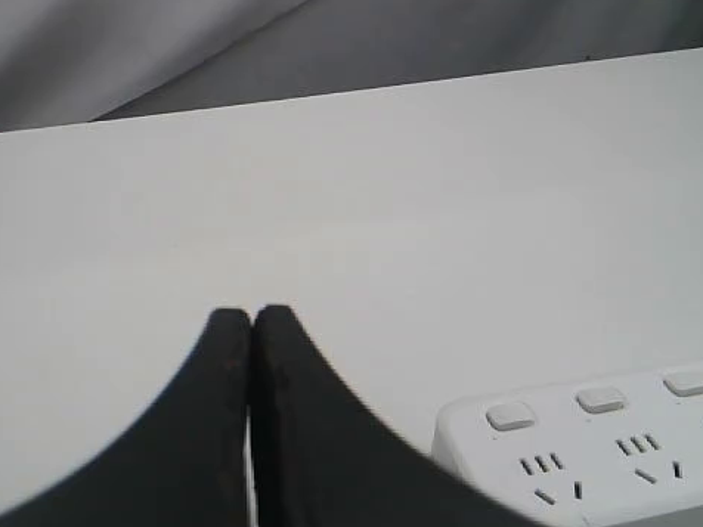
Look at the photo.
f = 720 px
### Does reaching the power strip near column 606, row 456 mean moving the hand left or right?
right

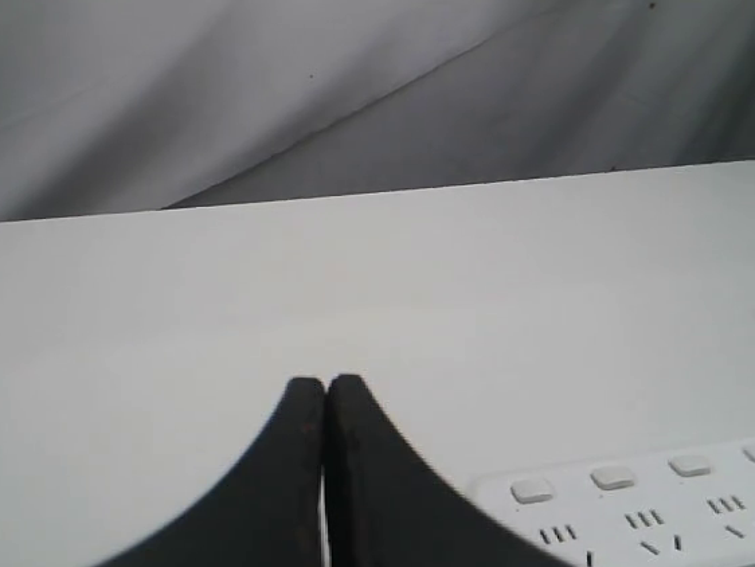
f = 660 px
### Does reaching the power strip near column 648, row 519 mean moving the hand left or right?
right

